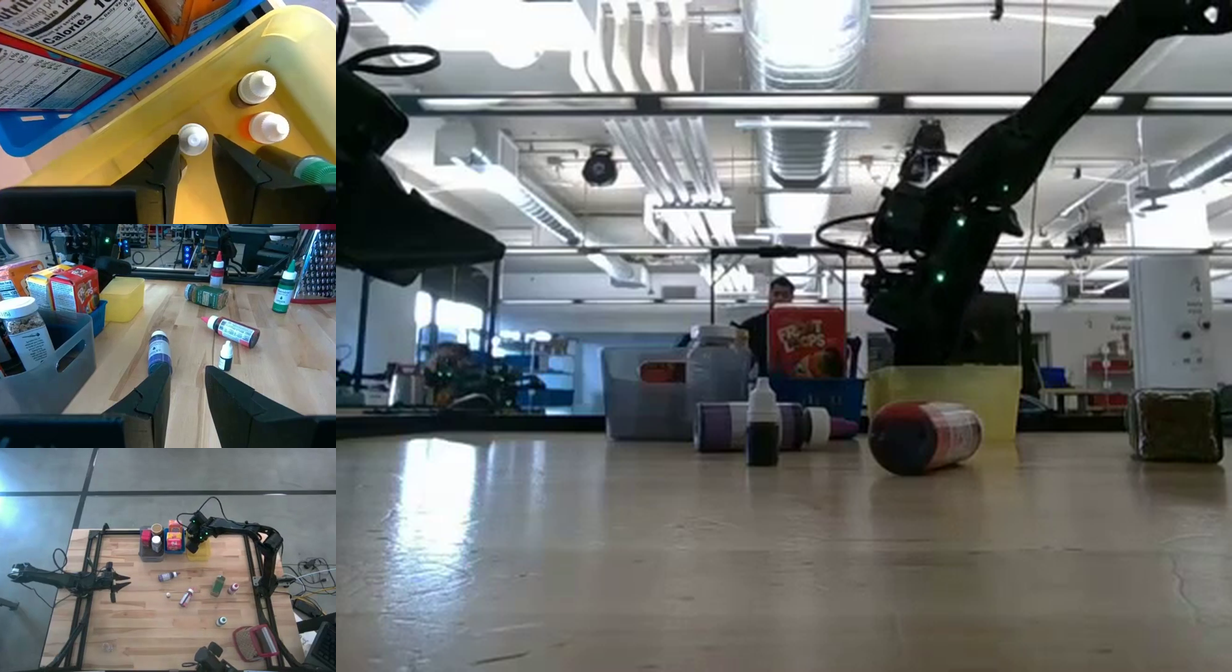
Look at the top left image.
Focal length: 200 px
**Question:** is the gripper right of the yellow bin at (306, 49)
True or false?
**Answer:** false

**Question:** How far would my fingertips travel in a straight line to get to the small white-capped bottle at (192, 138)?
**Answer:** 0.8 cm

